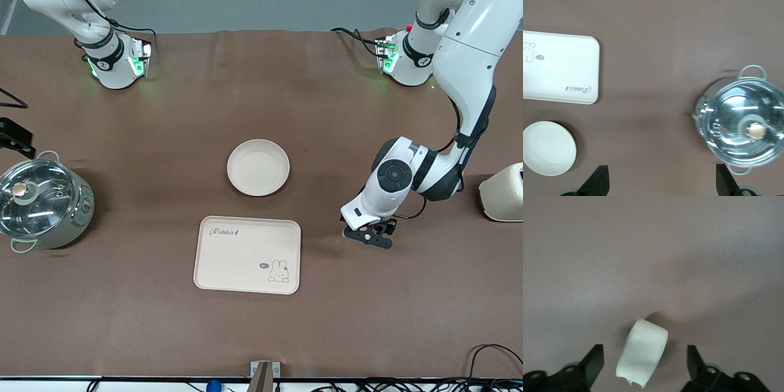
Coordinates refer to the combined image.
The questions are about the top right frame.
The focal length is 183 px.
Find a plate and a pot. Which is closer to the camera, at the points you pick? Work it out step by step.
Plate: at (548, 148), depth ≈ 64.4 cm
Pot: at (746, 129), depth ≈ 42.8 cm
Compare the depths: 42.8 < 64.4
Closer: pot
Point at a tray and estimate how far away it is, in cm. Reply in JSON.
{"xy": [558, 68], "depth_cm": 59.9}
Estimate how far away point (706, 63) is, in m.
0.581
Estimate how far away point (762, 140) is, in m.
0.531
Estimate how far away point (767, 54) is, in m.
0.569
